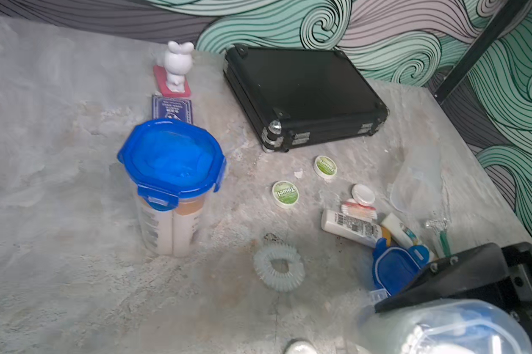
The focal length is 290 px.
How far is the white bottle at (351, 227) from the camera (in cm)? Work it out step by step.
Actual size ≈ 10.4 cm
Opposite edges: (321, 217), (380, 238)
Apparent size = √((380 - 321)² + (238 - 217)²) = 63 px
Distance from the camera = focal length × actual size / apparent size = 290 × 10.4 / 63 = 47.9 cm
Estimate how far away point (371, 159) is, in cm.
59.1
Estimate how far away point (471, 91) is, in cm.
83.0
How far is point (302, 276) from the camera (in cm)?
40.3
